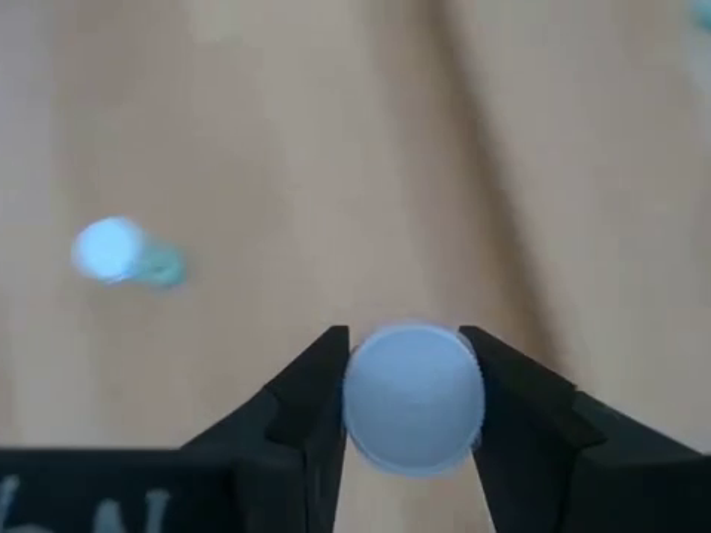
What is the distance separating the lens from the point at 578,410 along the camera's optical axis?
0.217 feet

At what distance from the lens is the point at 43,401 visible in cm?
25.8

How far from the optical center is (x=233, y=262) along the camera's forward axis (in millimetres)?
265

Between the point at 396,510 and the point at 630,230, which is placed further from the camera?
the point at 396,510

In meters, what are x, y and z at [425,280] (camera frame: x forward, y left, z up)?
(0.261, -0.038, -0.007)

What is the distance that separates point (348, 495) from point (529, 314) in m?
0.134

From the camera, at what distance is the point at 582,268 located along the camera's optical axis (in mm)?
215

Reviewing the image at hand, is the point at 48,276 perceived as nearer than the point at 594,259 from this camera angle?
No

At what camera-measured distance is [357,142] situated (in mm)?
272

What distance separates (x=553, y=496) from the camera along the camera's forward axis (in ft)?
0.211

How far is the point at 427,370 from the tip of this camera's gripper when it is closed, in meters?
0.024

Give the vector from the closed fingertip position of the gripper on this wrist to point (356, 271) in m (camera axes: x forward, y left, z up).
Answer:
(0.153, 0.010, 0.014)

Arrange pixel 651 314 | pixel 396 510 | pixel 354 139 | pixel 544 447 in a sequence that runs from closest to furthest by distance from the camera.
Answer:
pixel 544 447
pixel 651 314
pixel 396 510
pixel 354 139

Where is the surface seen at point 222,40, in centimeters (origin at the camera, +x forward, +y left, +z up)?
(28.2, 7.9, 13.5)

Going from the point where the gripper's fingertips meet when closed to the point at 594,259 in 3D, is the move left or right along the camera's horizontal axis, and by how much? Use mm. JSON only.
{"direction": "right", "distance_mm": 98}

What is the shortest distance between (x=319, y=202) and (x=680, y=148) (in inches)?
7.11

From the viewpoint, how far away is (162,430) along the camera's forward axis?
0.835 feet

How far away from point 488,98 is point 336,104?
89 mm

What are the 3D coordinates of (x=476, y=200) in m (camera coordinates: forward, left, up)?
(0.265, -0.067, 0.037)

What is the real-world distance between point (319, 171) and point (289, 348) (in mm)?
100

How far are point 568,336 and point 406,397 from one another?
15.4 centimetres

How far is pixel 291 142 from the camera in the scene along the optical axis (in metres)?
0.273

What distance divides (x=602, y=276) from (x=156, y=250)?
20.8 centimetres

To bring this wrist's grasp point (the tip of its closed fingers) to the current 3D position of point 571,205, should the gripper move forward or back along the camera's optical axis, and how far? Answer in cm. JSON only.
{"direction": "forward", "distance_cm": 11.0}

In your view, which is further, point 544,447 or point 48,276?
point 48,276

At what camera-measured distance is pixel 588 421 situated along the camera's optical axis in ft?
0.206

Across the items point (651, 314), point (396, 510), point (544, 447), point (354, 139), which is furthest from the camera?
point (354, 139)
